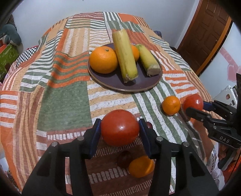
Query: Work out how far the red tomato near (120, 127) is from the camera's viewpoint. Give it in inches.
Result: about 3.7 in
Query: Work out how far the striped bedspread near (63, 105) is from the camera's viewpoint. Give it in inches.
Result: about 6.0 in
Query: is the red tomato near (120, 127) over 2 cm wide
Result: yes
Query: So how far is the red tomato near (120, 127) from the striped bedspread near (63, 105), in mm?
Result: about 124 mm
